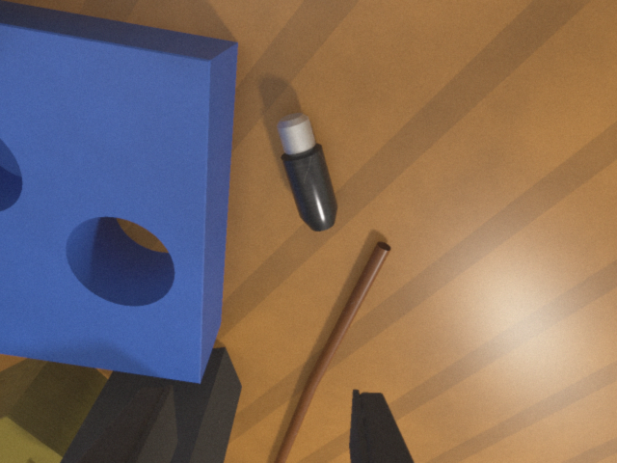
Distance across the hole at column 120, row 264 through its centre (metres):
0.041 m
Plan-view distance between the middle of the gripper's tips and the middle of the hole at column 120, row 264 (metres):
0.065 m
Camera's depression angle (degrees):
59 degrees
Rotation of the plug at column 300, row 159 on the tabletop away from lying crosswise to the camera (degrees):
75 degrees
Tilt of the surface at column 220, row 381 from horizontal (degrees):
89 degrees
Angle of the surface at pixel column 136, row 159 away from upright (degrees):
90 degrees
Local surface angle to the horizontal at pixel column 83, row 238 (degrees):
90 degrees
